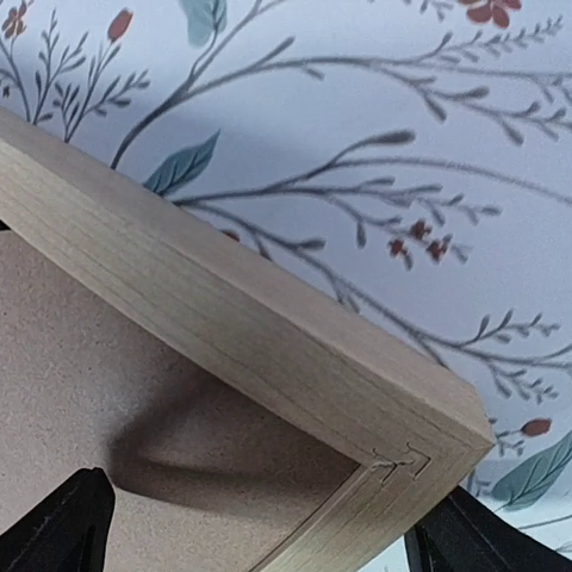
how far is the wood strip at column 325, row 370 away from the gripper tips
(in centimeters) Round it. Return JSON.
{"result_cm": 5}
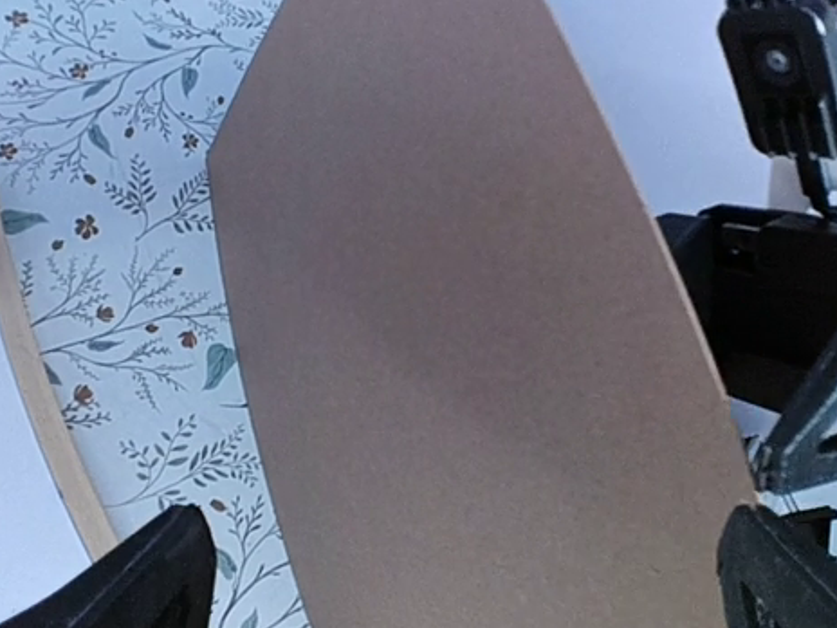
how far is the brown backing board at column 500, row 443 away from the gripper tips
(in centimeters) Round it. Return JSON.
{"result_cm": 9}
